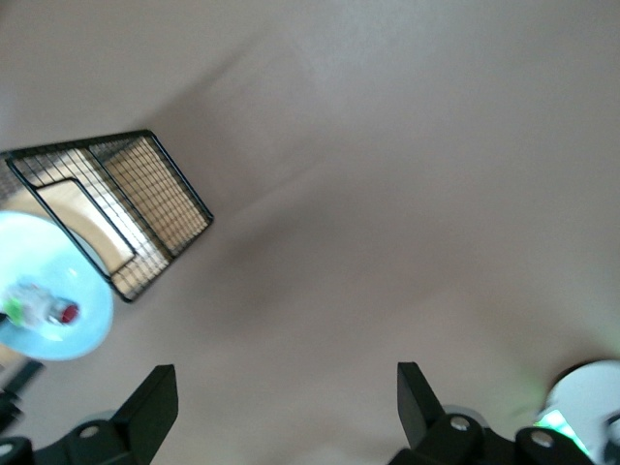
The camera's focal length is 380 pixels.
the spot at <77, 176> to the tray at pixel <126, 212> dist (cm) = 5.6
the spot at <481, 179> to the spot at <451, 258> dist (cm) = 12.3
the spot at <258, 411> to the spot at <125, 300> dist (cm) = 46.0
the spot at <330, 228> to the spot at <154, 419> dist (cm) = 44.4
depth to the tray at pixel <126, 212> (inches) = 15.5
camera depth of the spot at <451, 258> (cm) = 56.1
